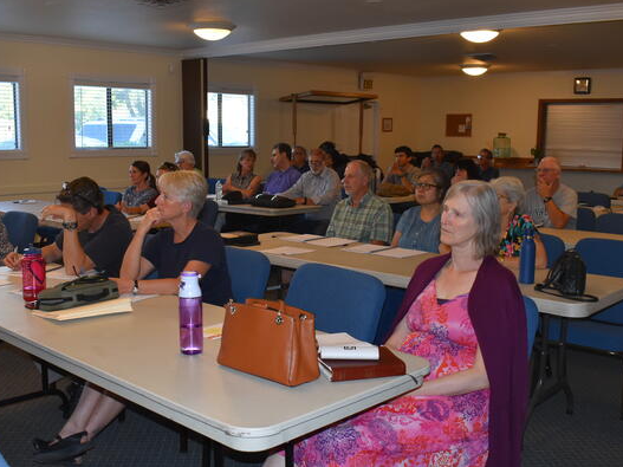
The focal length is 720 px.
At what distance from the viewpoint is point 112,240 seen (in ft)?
11.7

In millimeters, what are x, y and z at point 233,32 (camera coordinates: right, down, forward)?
(-975, -2499, 9003)

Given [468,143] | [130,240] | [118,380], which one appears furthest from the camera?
[468,143]

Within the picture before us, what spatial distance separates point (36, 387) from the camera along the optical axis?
412cm

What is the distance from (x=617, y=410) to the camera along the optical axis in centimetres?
391

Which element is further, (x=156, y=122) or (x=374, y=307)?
(x=156, y=122)

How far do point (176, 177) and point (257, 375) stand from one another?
147 cm

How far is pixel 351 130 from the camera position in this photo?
13.8 metres

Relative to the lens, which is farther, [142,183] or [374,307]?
[142,183]

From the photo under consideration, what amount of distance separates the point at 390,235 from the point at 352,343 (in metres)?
3.04

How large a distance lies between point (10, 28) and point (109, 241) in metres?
6.19

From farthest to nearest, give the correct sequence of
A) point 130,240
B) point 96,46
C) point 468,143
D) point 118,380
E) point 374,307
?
point 468,143 > point 96,46 > point 130,240 > point 374,307 > point 118,380

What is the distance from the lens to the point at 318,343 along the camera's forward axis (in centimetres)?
217

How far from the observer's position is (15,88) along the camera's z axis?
9.16 m

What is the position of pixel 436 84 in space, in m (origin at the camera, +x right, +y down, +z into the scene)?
(2.60, -3.09, 15.10)

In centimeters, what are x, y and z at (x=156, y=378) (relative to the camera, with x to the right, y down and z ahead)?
(-43, 41, 197)

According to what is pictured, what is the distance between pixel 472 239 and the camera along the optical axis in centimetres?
250

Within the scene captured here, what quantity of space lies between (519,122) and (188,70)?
6752mm

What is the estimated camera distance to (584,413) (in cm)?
387

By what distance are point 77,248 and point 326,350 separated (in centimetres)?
185

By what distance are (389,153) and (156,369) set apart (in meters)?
12.9

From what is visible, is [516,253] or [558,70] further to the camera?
[558,70]

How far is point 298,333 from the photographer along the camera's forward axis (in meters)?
1.88
